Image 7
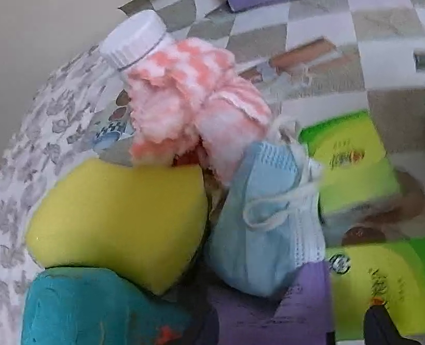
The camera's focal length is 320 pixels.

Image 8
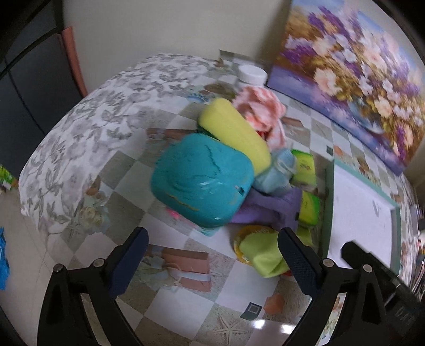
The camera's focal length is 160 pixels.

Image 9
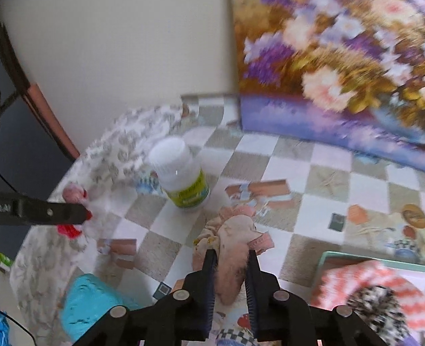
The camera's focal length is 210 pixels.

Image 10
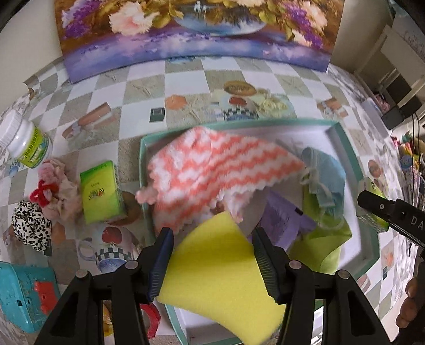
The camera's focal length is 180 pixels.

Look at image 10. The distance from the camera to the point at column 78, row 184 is 168 mm.
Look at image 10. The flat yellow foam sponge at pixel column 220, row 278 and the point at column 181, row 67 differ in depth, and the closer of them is the flat yellow foam sponge at pixel column 220, row 278.
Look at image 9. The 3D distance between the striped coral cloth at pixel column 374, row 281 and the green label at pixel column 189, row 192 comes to 236 mm.
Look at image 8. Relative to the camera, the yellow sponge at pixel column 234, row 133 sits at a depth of 159 mm.
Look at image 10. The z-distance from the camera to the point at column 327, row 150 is 232 mm.
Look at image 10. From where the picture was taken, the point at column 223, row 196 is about 156 mm away.
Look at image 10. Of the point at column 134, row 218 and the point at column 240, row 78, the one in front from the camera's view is the point at column 134, row 218.
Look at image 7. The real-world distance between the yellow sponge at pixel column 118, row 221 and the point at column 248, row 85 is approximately 133 mm.
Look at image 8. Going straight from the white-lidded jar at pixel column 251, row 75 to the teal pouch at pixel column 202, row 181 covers 201 mm.
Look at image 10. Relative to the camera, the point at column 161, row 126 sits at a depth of 216 mm.
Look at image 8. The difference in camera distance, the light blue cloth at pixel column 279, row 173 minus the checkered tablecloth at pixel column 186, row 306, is 44 mm.
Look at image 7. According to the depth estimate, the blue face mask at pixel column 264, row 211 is 153 mm from the camera.
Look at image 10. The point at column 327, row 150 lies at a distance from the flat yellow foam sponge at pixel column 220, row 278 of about 250 mm.
